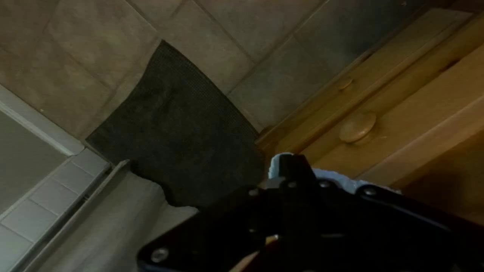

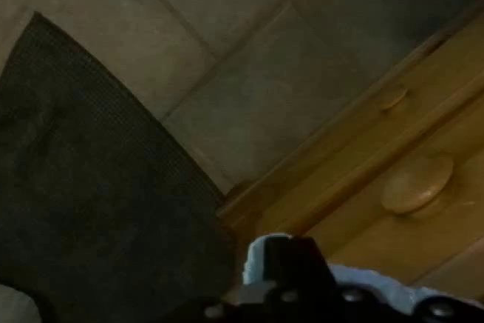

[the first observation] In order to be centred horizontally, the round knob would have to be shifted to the left.
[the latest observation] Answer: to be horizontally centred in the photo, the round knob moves left.
